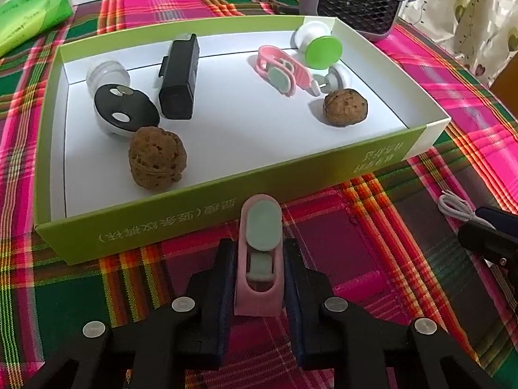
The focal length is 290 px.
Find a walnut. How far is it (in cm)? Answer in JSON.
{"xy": [157, 159], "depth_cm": 12.2}
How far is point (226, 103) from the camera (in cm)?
19.0
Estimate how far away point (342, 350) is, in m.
0.061
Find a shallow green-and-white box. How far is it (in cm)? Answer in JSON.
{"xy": [182, 226], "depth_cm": 12.0}
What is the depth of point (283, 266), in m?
0.106
